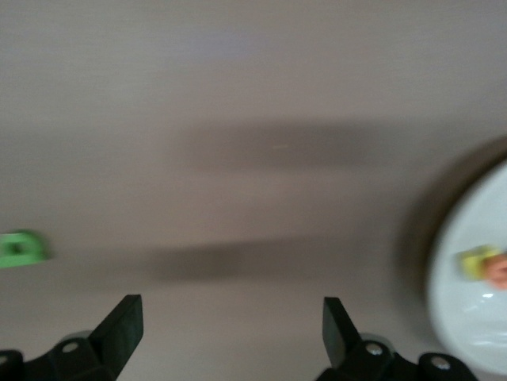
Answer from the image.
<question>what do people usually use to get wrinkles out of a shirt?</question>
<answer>an iron or a steamer</answer>
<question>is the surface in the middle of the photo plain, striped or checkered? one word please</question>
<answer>plain</answer>
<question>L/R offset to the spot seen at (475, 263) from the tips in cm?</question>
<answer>17.8 cm to the right</answer>
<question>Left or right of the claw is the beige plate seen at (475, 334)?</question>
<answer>right</answer>
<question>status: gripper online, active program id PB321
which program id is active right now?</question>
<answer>it's PB321</answer>
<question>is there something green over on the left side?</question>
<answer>yes, there's a small green object at the left edge.</answer>
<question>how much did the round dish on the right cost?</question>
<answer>i can't tell the price of the dish from a photo.</answer>
